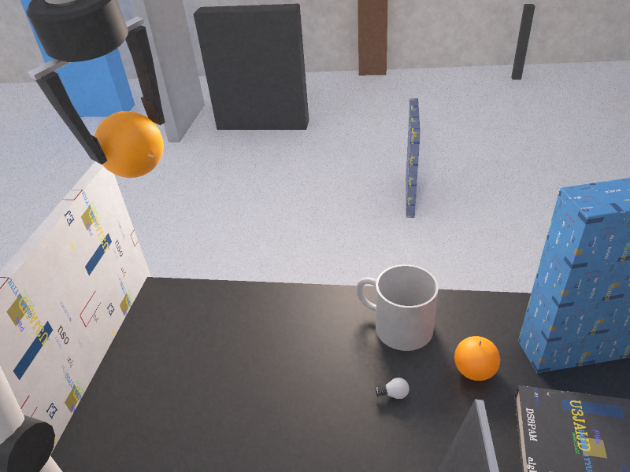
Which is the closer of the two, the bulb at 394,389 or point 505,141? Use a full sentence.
Comparing the bulb at 394,389 with point 505,141, the nearer to the camera is the bulb at 394,389.
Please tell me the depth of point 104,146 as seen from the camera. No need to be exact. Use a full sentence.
Measured from the camera, point 104,146 is 0.59 meters away.
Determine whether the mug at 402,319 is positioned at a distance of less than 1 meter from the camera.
Yes
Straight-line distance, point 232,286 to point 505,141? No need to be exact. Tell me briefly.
Straight-line distance, point 232,286 to point 505,141: 2.13 meters.
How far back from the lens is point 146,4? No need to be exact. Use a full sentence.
The camera depth at point 146,4 is 2.42 meters.
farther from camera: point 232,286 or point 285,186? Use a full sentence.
Between point 232,286 and point 285,186, the object deeper in the scene is point 285,186.
